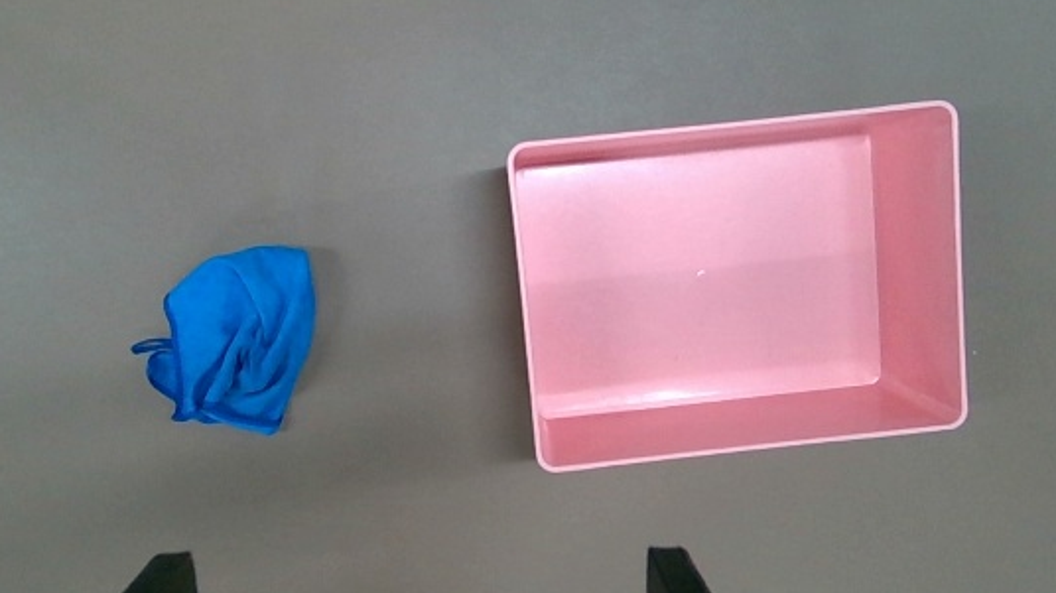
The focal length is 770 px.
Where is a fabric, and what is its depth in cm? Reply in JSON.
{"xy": [229, 361], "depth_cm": 60.6}
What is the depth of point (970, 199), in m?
0.63
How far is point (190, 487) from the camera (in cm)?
66.7
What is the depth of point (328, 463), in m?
0.66
